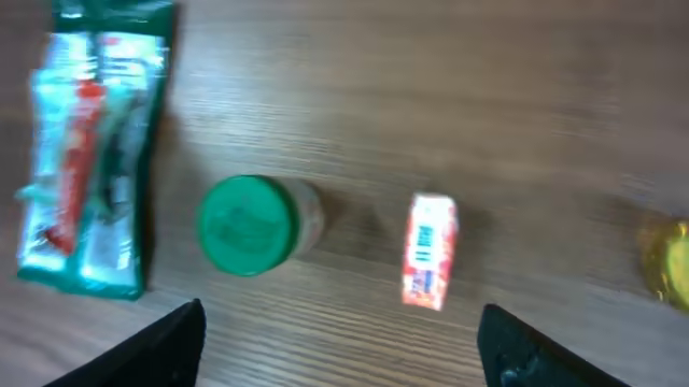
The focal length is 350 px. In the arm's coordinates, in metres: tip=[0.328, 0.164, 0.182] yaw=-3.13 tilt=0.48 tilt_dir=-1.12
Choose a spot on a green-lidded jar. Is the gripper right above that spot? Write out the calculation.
Green-lidded jar: at (250, 224)
Spot straight below the gripper: (392, 236)
Error right in the image ≈ -0.083 m
Error up in the image ≈ 0.015 m
Image right, in the arm's axes = (cos(yaw), sin(yaw)) = (cos(-3.13), sin(-3.13)) = (-1.000, -0.012)
Image up, in the arm's axes = (-sin(yaw), cos(yaw)) = (0.012, -1.000)
Move = error right * image right + error up * image up = -0.083 * (-1.000, -0.012) + 0.015 * (0.012, -1.000) = (0.083, -0.014) m
Goal = tip + move = (0.328, 0.164) + (0.083, -0.014) = (0.411, 0.150) m
Distance to move = sqrt(0.083^2 + (-0.014)^2) = 0.084 m
Lined up (within 0.02 m)? 0.084 >= 0.02, so no
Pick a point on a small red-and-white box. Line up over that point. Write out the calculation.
Small red-and-white box: at (432, 249)
Spot straight below the gripper: (392, 236)
Error right in the image ≈ 0.029 m
Error up in the image ≈ -0.001 m
Image right, in the arm's axes = (cos(yaw), sin(yaw)) = (cos(-3.13), sin(-3.13)) = (-1.000, -0.012)
Image up, in the arm's axes = (-sin(yaw), cos(yaw)) = (0.012, -1.000)
Move = error right * image right + error up * image up = 0.029 * (-1.000, -0.012) + (-0.001) * (0.012, -1.000) = (-0.029, 0.001) m
Goal = tip + move = (0.328, 0.164) + (-0.029, 0.001) = (0.299, 0.165) m
Distance to move = sqrt((-0.029)^2 + 0.001^2) = 0.029 m
Lined up before moving (within 0.02 m)? 0.029 >= 0.02, so no
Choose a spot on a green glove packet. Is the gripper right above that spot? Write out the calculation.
Green glove packet: at (130, 128)
Spot straight below the gripper: (392, 236)
Error right in the image ≈ -0.239 m
Error up in the image ≈ 0.094 m
Image right, in the arm's axes = (cos(yaw), sin(yaw)) = (cos(-3.13), sin(-3.13)) = (-1.000, -0.012)
Image up, in the arm's axes = (-sin(yaw), cos(yaw)) = (0.012, -1.000)
Move = error right * image right + error up * image up = -0.239 * (-1.000, -0.012) + 0.094 * (0.012, -1.000) = (0.240, -0.091) m
Goal = tip + move = (0.328, 0.164) + (0.240, -0.091) = (0.568, 0.073) m
Distance to move = sqrt(0.240^2 + (-0.091)^2) = 0.257 m
Lined up (within 0.02 m)? 0.257 >= 0.02, so no
